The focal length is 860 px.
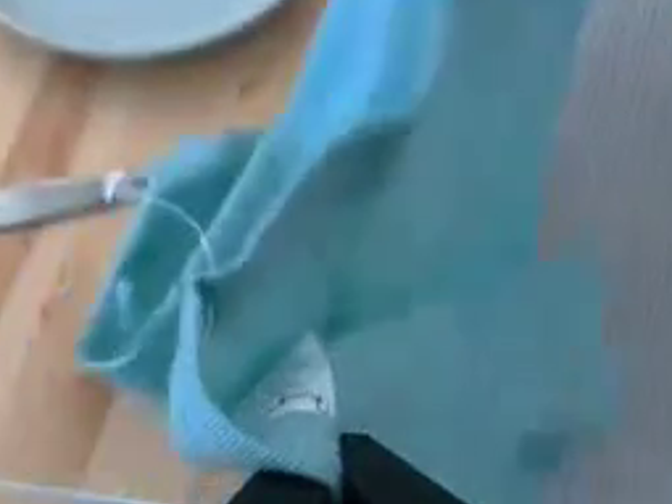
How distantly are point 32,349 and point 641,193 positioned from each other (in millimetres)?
279

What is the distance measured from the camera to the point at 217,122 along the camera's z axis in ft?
1.326

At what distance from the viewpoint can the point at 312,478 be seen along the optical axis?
0.293 feet

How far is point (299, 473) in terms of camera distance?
9.0 cm

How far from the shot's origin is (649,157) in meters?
0.405

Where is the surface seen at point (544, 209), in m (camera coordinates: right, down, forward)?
(0.091, -0.018, 0.393)

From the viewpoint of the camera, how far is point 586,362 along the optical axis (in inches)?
14.35

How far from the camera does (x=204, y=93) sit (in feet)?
1.343

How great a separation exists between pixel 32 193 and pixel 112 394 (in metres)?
0.103

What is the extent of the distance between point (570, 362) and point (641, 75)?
5.80 inches

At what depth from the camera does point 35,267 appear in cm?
37.5

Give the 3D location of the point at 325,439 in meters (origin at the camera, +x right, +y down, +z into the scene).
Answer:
(-0.001, 0.022, 0.100)

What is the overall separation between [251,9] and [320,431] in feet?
1.096

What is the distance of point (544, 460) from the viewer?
0.350 metres

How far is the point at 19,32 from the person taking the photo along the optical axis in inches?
16.51

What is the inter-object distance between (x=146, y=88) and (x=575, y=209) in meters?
0.206

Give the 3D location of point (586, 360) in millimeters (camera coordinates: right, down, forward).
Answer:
(103, 46, 365)
